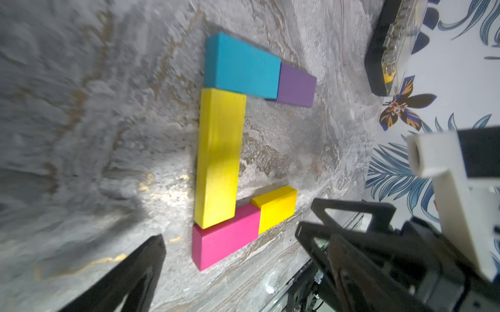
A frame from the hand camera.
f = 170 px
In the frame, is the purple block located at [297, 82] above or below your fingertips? Above
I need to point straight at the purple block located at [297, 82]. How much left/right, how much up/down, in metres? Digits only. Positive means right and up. 0.05, 0.07
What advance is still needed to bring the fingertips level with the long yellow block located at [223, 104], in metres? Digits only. 0.05
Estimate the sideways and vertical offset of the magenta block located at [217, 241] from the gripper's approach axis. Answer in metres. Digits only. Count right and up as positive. -0.02, -0.03
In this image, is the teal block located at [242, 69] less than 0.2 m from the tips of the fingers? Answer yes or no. Yes
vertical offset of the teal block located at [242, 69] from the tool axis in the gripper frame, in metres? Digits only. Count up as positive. 0.08
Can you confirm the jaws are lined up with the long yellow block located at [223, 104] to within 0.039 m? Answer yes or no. No
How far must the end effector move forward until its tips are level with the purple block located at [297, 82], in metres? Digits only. 0.10
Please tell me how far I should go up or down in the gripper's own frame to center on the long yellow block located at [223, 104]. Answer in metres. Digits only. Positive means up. 0.06
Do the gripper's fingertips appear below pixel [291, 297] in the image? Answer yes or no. No
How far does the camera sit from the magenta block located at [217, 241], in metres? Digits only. 0.13
